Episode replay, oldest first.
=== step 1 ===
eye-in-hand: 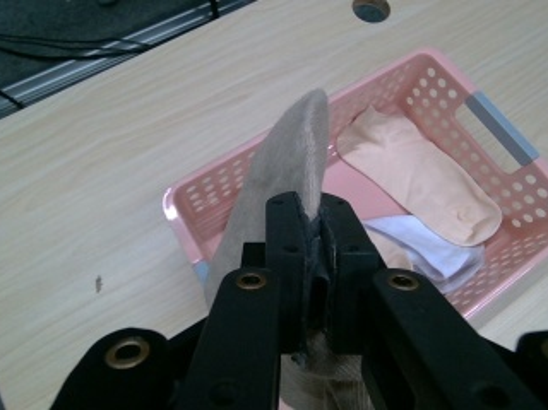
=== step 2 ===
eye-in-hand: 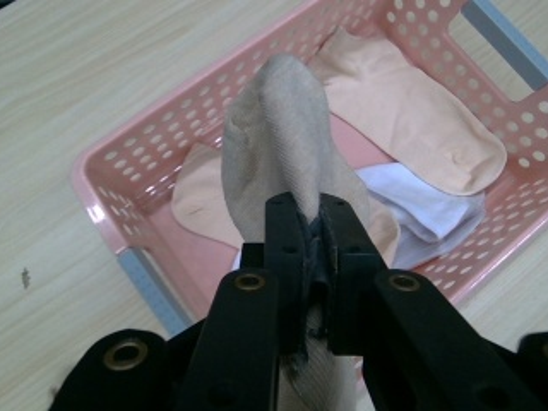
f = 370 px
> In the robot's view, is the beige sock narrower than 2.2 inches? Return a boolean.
False
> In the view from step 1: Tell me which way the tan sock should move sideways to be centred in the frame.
left
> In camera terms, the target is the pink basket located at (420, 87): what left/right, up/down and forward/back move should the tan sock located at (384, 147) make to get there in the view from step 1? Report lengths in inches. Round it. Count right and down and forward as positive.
[1, -2, -1]
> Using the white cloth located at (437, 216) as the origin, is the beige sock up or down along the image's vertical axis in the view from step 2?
up
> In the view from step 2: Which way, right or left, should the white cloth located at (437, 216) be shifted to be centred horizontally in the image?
left
